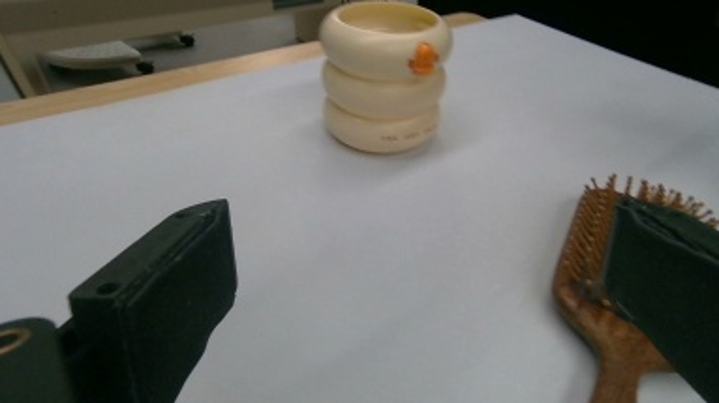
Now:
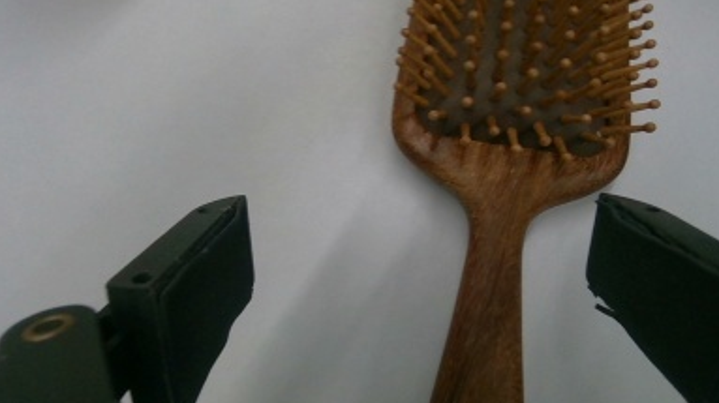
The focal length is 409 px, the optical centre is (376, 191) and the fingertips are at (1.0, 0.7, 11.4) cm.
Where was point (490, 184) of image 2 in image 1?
[617, 338]
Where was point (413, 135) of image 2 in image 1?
[567, 296]
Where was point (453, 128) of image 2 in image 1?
[594, 298]
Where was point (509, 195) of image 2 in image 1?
[630, 349]
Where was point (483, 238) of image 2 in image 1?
[610, 368]
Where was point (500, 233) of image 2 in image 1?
[623, 368]
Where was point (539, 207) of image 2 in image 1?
[650, 364]
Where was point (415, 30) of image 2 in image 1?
[577, 238]
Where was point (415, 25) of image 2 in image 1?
[576, 237]
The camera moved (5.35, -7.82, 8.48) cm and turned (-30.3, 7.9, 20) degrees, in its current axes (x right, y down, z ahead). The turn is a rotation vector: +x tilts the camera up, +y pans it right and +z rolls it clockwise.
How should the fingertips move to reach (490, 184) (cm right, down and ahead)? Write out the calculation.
In image 1: (617, 338)
Lens distortion: small
Without the rotation = (617, 338) rotated by (30.3, -7.9, -20) degrees = (543, 40)
Disparity in y = 40 - 184 = -144 px
Pixels from centre = 40 - 191 = -151 px
Depth = (focal length · move down - pixels from centre · move ahead) / disparity = (409 · (-7.82) - (-151) · 8.48) / (-144) = (-3198.38 - (-1280.48)) / (-144) = -1917.9 / (-144) = 13.3 cm
Right of the camera = (x - centre x) · depth / focal length = (490 - 376) · 13.3 / 409 = 3.7 cm
Down from the camera = (y - centre y) · depth / focal length = (184 - 191) · 13.3 / 409 = -0.2 cm
From the fingertips = (right, down, depth) - fingertips = (3.7, -0.2, 13.3) - (1.0, 0.7, 11.4) = (2.7, -0.9, 1.9) cm
If I closed now, would that point be between the fingertips? no
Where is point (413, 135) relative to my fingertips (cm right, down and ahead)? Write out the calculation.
In image 1: (567, 296)
Lens distortion: small
Without the rotation = (567, 296) rotated by (30.3, -7.9, -20) degrees = (495, 16)
Disparity in y = 16 - 135 = -119 px
Pixels from centre = 16 - 191 = -175 px
Depth = (focal length · move down - pixels from centre · move ahead) / disparity = (409 · (-7.82) - (-175) · 8.48) / (-119) = (-3198.38 - (-1484)) / (-119) = -1714.38 / (-119) = 14.4 cm
Right of the camera = (x - centre x) · depth / focal length = (413 - 376) · 14.4 / 409 = 1.3 cm
Down from the camera = (y - centre y) · depth / focal length = (135 - 191) · 14.4 / 409 = -2.0 cm
From the fingertips = (right, down, depth) - fingertips = (1.3, -2.0, 14.4) - (1.0, 0.7, 11.4) = (0.3, -2.7, 3.0) cm
If I closed now, would that point be between the fingertips? no
